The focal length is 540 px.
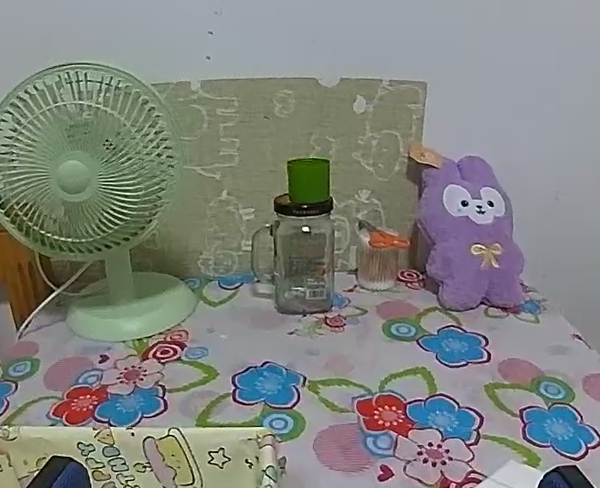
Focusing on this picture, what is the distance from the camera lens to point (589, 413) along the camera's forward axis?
1.484 ft

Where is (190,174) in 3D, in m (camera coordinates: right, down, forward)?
(-0.153, -0.100, 0.742)

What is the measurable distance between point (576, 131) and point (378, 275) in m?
0.401

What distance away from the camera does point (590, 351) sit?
561 mm

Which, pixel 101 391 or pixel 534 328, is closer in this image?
pixel 101 391

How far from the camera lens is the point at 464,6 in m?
0.689

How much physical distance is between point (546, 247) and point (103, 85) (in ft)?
2.295

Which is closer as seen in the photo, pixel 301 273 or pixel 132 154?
pixel 132 154

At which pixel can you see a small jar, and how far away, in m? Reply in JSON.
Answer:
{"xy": [377, 266], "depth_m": 0.723}

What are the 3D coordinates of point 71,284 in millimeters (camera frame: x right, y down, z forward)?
(-345, 54, 758)

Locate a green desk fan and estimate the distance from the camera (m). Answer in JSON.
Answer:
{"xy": [83, 196], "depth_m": 0.504}

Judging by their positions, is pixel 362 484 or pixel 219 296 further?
pixel 219 296

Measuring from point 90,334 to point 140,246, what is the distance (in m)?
0.188

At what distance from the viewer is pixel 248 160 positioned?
74.3 cm

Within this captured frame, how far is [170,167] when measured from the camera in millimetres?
542

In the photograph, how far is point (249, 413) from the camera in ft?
1.562

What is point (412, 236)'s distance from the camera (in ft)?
2.616

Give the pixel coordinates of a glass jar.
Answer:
(303, 257)

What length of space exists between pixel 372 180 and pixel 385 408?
37.7 cm

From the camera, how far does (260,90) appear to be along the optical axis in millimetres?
712
